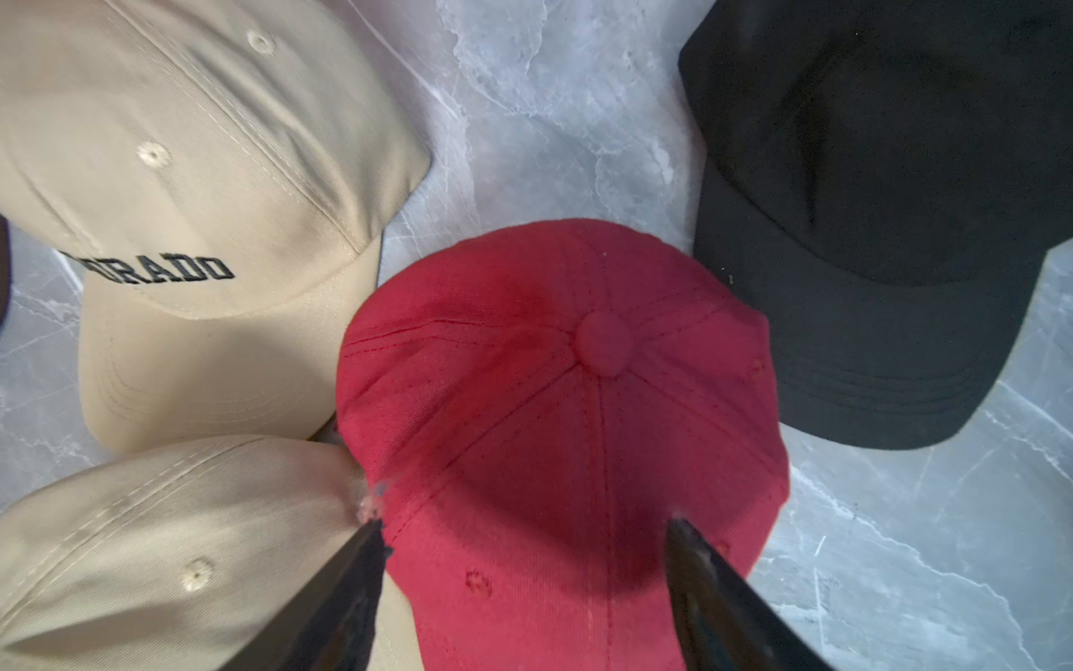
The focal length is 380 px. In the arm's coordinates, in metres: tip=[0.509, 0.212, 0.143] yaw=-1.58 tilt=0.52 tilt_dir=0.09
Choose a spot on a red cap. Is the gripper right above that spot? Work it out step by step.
Red cap: pixel (556, 381)
Where the gripper would land: (527, 538)
Error right in the picture ≈ 0.008 m
Error up in the picture ≈ 0.038 m
Picture right, in the arm's axes = (cos(yaw), sin(yaw)) = (cos(-1.58), sin(-1.58)) = (-0.009, -1.000)
Picture up, in the arm's axes = (-sin(yaw), cos(yaw)) = (1.000, -0.009)
Move = error right × picture right + error up × picture up = 0.008 × (-0.009, -1.000) + 0.038 × (1.000, -0.009) = (0.038, -0.008) m
Goal = tip + move = (0.509, 0.212) + (0.038, -0.008) = (0.547, 0.204) m
Distance to move = √(0.038² + (-0.008)²) = 0.039 m
Lined up (within 0.02 m)? 0.039 ≥ 0.02, so no
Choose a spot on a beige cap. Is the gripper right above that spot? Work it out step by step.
Beige cap: pixel (214, 157)
Where the gripper would land: (527, 538)
Error right in the picture ≈ -0.130 m
Error up in the picture ≈ 0.117 m
Picture right, in the arm's axes = (cos(yaw), sin(yaw)) = (cos(-1.58), sin(-1.58)) = (-0.009, -1.000)
Picture up, in the arm's axes = (-sin(yaw), cos(yaw)) = (1.000, -0.009)
Move = error right × picture right + error up × picture up = -0.130 × (-0.009, -1.000) + 0.117 × (1.000, -0.009) = (0.118, 0.129) m
Goal = tip + move = (0.509, 0.212) + (0.118, 0.129) = (0.627, 0.341) m
Distance to move = √(0.118² + 0.129²) = 0.175 m
Lined up (within 0.02 m)? 0.175 ≥ 0.02, so no
